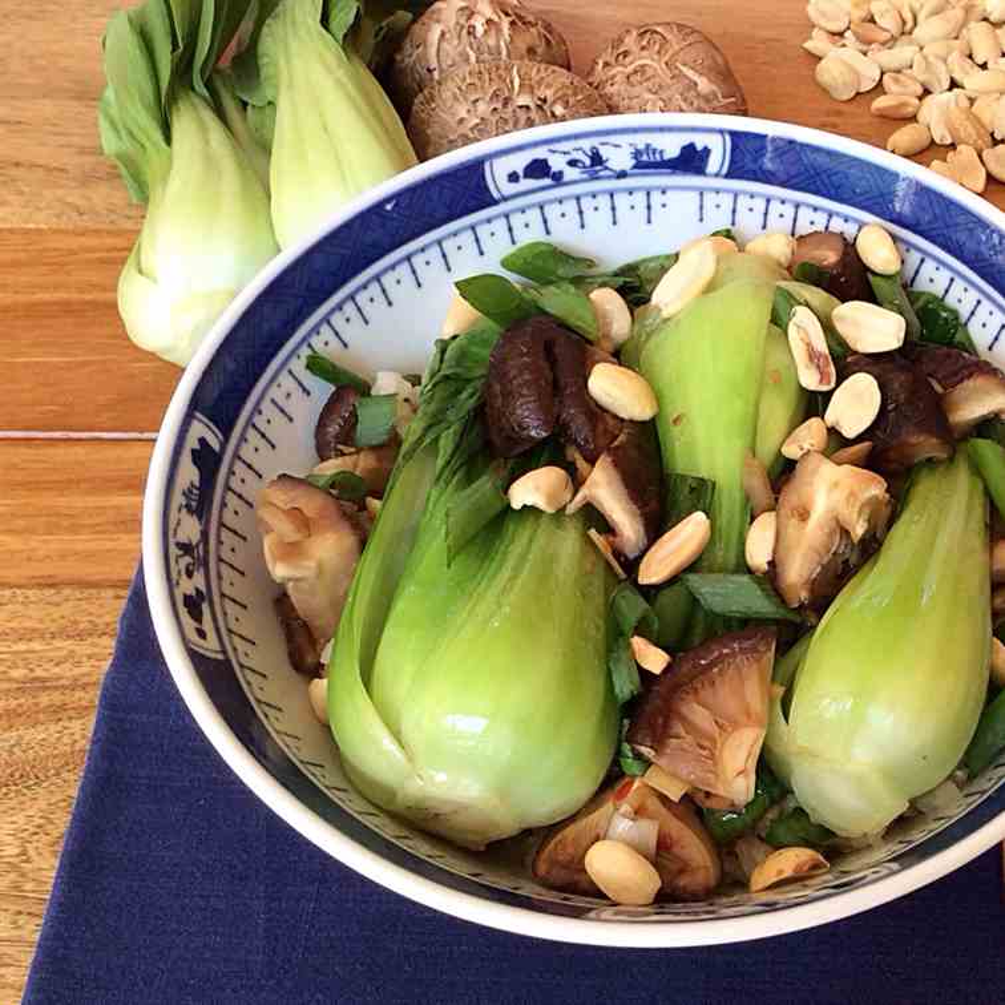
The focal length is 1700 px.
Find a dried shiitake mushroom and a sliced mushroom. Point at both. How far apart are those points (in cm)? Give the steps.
Dried shiitake mushroom: at (496, 103), depth ≈ 42.5 cm
Sliced mushroom: at (673, 843), depth ≈ 29.7 cm
Offset in the image plane ≈ 16.2 cm
Depth offset = 42.5 − 29.7 = 12.8 cm
Straight-line distance = √(offset in the image plane² + depth offset²) = √(16.2² + 12.8²) = 20.6 cm
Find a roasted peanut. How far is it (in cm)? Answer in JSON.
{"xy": [810, 351], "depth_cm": 32.9}
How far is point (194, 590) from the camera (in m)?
0.313
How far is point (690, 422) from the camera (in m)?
0.326
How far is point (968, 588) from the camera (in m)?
0.304
